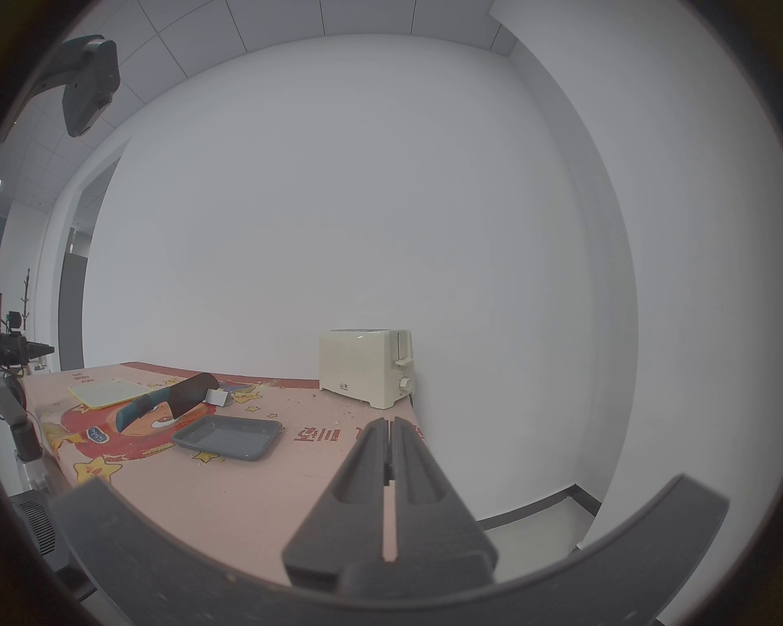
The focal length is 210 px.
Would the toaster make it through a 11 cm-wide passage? no
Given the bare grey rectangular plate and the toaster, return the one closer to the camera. bare grey rectangular plate
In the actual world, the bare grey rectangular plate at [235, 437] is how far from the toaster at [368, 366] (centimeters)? 27.4
